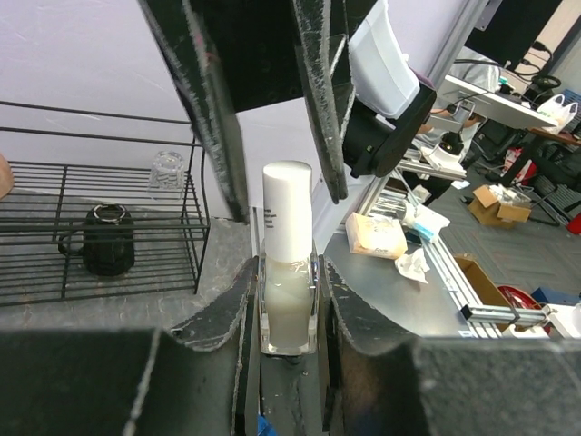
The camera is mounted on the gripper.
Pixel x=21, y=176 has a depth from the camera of 73.8 centimetres.
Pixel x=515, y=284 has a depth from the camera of 252.7 centimetres.
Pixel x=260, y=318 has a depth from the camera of 12.2 centimetres.
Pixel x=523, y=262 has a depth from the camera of 282.9 centimetres.
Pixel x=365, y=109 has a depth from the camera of 46.0 centimetres.
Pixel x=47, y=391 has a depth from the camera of 3.0 centimetres.
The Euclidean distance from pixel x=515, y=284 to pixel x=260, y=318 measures 291.3 centimetres.
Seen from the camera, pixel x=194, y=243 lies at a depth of 75.4 centimetres.
